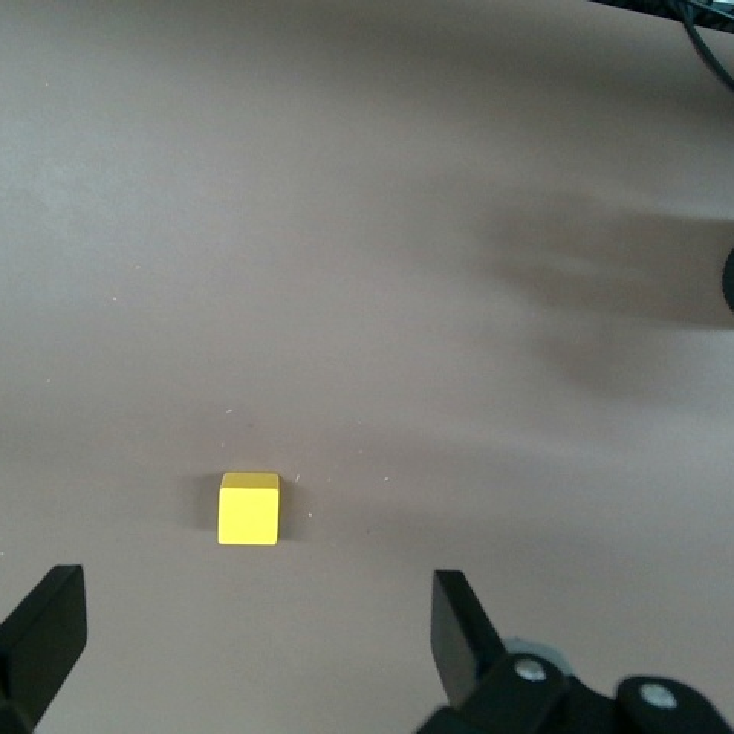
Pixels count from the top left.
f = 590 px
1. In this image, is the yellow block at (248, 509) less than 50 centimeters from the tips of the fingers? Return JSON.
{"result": true}
